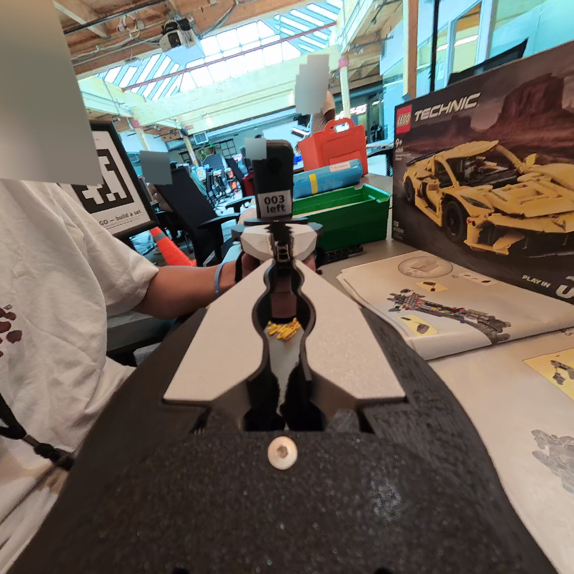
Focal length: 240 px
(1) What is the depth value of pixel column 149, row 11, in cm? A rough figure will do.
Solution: 353 centimetres.
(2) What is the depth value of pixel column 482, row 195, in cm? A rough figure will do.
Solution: 34 centimetres.
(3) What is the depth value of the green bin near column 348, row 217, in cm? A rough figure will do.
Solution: 55 centimetres.
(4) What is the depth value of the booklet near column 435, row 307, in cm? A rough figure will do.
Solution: 32 centimetres.
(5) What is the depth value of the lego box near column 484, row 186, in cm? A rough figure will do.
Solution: 33 centimetres.
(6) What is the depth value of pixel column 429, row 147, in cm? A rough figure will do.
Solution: 40 centimetres.
